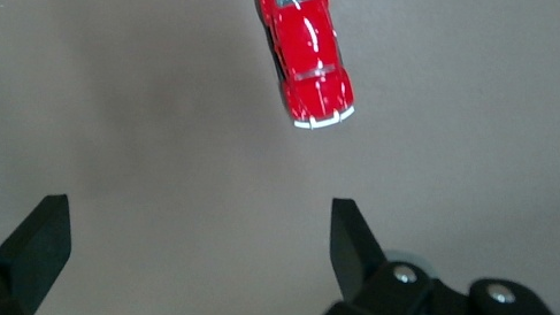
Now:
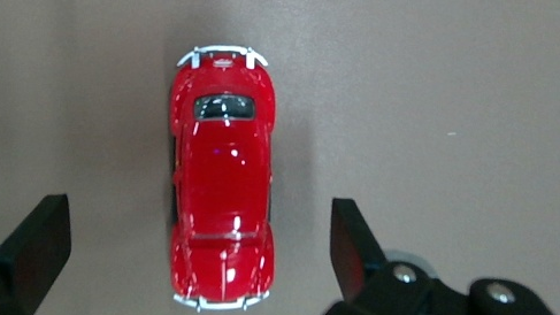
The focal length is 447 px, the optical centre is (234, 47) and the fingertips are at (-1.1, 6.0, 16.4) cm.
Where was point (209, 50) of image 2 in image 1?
out of view
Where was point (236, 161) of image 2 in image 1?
[310, 28]
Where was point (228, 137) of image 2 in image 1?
[301, 15]
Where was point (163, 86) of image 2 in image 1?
out of view
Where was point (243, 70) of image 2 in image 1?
out of view
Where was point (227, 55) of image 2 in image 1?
out of view
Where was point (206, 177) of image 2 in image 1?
[295, 42]
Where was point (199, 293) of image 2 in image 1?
[310, 114]
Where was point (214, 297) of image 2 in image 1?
[319, 115]
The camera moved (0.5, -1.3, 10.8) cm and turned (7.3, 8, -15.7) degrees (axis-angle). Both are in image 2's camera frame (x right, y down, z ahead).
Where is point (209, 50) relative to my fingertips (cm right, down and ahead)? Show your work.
Match in image 1: out of view, so can't triangulate
Depth ~ 19.1 cm
Right of the camera = (x - centre x) * depth / focal length = (209 - 234) * 19.1 / 447 = -1.1 cm
Down from the camera = (y - centre y) * depth / focal length = (50 - 47) * 19.1 / 447 = 0.1 cm
From the fingertips = (right, down, depth) - fingertips = (-1.1, 0.1, 19.1) - (-1.1, 6.0, 16.4) = (0.0, -5.9, 2.7) cm
Would the fingertips close on that exact spot? no
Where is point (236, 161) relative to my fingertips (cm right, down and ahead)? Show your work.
Match in image 1: (310, 28)
Lens distortion: small
Corrected for the turn = (310, 28) rotated by (-7.3, -8, 15.7) degrees = (242, 97)
Parallax in y = 97 - 161 = -64 px
Pixels from centre = 97 - 47 = 50 px
Depth = (focal length * move down - pixels from centre * move ahead) / parallax = (447 * (-1.3) - 50 * 10.8) / (-64) = (-581.1 - 540) / (-64) = -1121.1 / (-64) = 17.5 cm
Right of the camera = (x - centre x) * depth / focal length = (236 - 234) * 17.5 / 447 = 0.1 cm
Down from the camera = (y - centre y) * depth / focal length = (161 - 47) * 17.5 / 447 = 4.5 cm
From the fingertips = (right, down, depth) - fingertips = (0.1, 4.5, 17.5) - (-1.1, 6.0, 16.4) = (1.2, -1.5, 1.1) cm
Would the fingertips close on that exact spot? maybe
